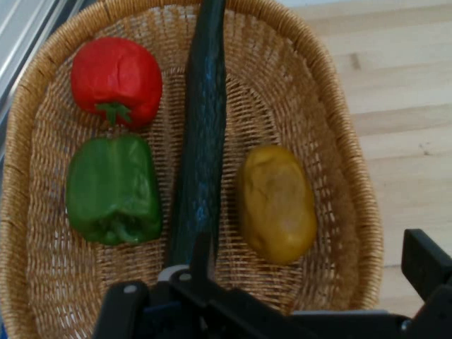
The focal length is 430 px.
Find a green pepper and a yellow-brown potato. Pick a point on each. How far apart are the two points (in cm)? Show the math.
Green pepper: at (112, 191), depth ≈ 31.4 cm
Yellow-brown potato: at (277, 205), depth ≈ 30.8 cm
Offset in the image plane ≈ 12.1 cm
Depth offset = 31.4 - 30.8 = 0.6 cm
Distance = sqrt(offset in the image plane^2 + depth offset^2) = sqrt(12.1^2 + 0.6^2) = 12.1 cm
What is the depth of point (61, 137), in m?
0.391
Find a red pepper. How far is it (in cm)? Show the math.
Position in the image: (116, 77)
Opposite edges: (73, 62), (161, 95)
Apparent span = sqrt((161 - 73)^2 + (95 - 62)^2) = 94 px
Physical span ≈ 7.8 cm
Depth = focal length * physical span / apparent span = 430 * 7.8 / 94 = 35.7 cm
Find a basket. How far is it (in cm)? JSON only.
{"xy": [353, 177], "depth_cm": 30.8}
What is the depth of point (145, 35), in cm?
42.2
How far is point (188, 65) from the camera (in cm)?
36.4
